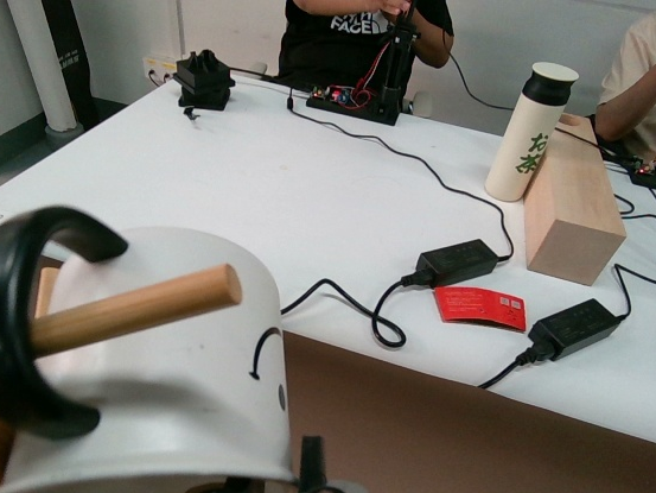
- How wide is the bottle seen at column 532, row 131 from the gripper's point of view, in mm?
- 66 millimetres
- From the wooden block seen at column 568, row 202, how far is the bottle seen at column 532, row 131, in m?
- 0.145 metres
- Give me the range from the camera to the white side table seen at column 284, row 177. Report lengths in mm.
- 773 millimetres
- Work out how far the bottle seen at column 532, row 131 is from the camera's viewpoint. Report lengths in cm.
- 70.8 centimetres
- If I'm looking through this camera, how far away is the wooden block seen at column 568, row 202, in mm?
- 636 millimetres
